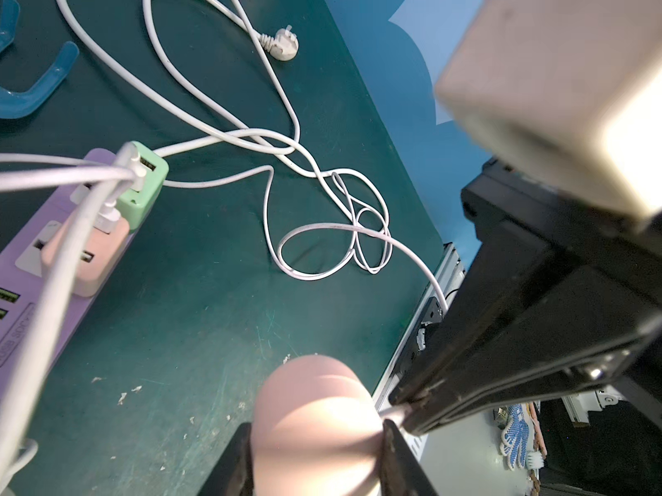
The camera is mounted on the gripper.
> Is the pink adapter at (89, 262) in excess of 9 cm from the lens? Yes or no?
yes
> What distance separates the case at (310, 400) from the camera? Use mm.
The case at (310, 400) appears at a camera distance of 73 mm.
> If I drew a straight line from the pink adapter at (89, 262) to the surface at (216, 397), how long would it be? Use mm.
The pink adapter at (89, 262) and the surface at (216, 397) sit about 147 mm from each other.
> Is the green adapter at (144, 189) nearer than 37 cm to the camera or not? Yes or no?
yes
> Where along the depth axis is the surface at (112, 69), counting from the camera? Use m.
The distance from the camera to the surface at (112, 69) is 0.238 m.
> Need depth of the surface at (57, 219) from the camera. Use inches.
The distance from the camera to the surface at (57, 219) is 6.7 in.
